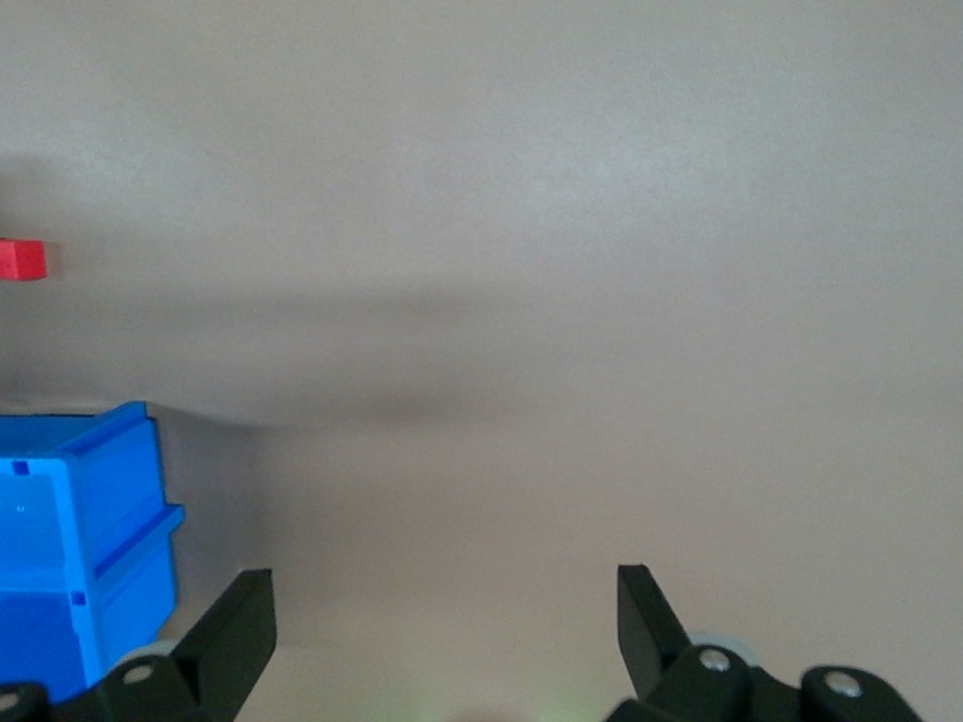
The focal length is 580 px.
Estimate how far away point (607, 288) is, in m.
0.547
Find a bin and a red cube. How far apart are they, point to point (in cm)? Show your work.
Bin: at (75, 542), depth ≈ 46.8 cm
Red cube: at (23, 260), depth ≈ 53.7 cm
Difference across the image ≈ 26.0 cm
Depth difference = 53.7 - 46.8 = 6.9 cm
Total distance = sqrt(difference across the image^2 + depth difference^2) = sqrt(26.0^2 + 6.9^2) = 26.9 cm
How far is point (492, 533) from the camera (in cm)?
61.4
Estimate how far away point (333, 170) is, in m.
0.532
